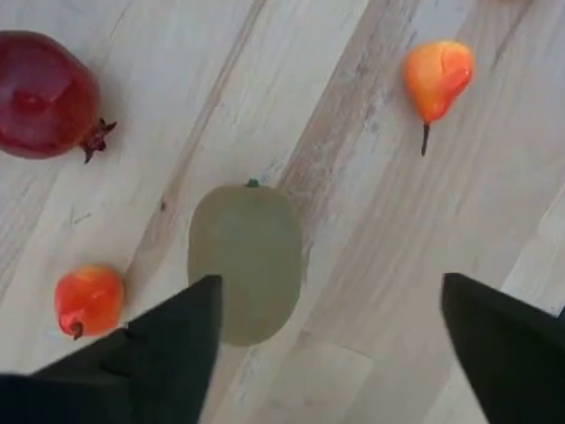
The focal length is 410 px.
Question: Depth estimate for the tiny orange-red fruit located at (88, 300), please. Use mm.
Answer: Around 177 mm.

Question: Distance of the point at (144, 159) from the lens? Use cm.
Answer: That's 19.1 cm.

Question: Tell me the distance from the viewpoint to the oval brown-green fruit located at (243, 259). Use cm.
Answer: Its depth is about 15.9 cm.

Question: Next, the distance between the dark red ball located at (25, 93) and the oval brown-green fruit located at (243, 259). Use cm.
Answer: Around 9.6 cm, point to point.

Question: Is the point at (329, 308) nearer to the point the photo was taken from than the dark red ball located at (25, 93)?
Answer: no

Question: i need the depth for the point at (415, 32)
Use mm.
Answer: The depth is 195 mm.

